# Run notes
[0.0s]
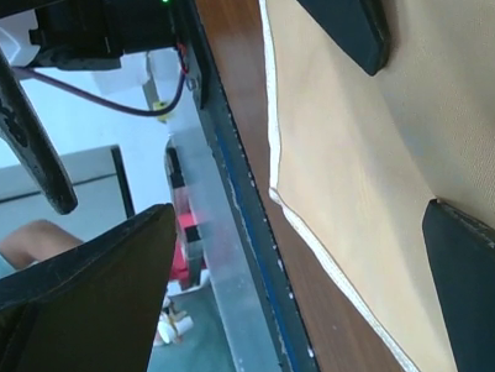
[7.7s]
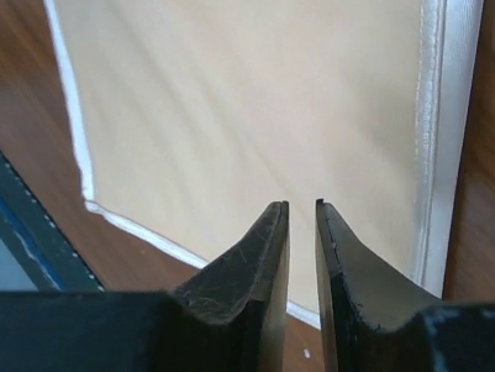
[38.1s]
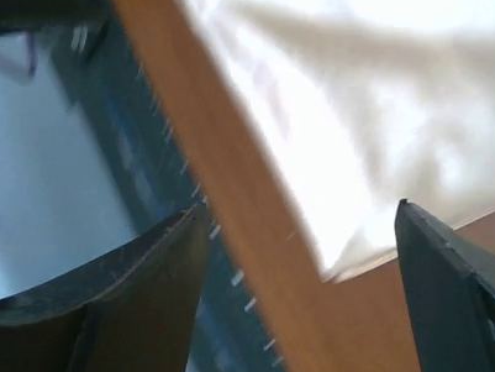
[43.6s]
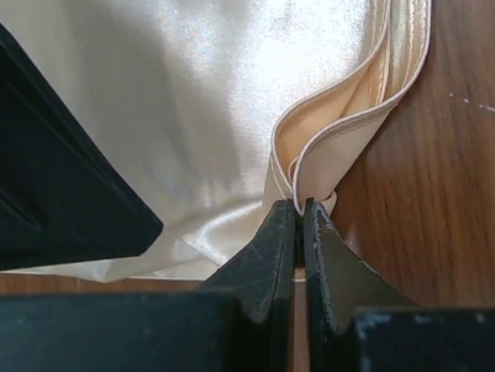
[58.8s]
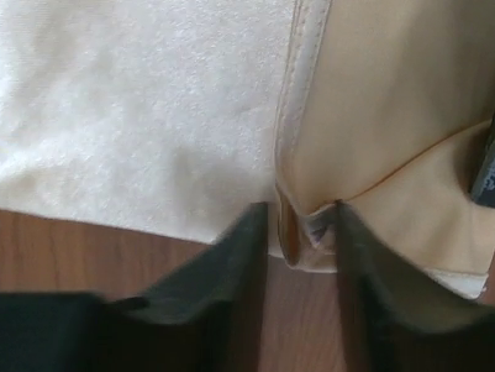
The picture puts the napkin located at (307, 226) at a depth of 6.1 inches.
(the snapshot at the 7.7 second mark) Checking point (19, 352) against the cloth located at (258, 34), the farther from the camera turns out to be the cloth located at (258, 34).
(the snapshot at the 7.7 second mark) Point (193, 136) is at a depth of 9.6 inches.
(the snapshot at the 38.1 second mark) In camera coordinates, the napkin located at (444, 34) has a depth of 9.4 inches.
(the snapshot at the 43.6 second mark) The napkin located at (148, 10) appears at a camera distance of 7.8 inches.
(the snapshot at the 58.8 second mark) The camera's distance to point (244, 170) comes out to 6.1 inches.
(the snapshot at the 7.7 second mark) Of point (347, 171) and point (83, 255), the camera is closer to point (347, 171).
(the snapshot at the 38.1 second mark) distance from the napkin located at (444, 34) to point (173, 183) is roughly 10.4 inches
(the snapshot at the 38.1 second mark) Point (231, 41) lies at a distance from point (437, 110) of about 6.4 inches.
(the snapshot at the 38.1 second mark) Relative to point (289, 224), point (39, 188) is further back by 10.7 inches.
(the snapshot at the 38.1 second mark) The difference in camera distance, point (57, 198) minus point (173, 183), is 6.4 inches.
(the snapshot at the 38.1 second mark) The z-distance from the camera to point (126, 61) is 17.5 inches.
